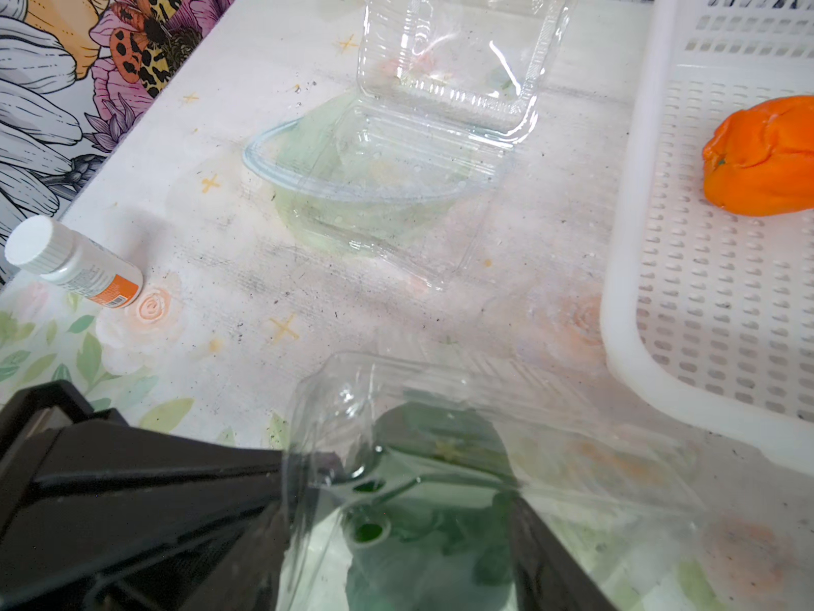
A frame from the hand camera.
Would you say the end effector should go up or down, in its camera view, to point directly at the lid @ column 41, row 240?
up
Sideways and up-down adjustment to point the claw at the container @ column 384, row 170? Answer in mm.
12mm to the left; 60mm up
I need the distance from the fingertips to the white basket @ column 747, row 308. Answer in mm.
280mm
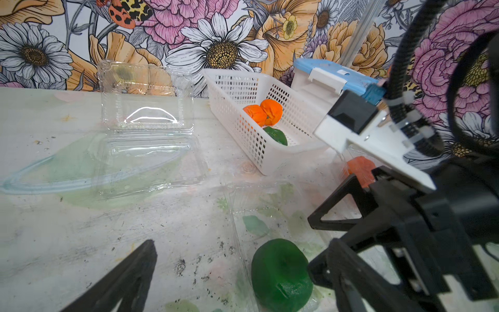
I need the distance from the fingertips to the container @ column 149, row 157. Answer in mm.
291mm
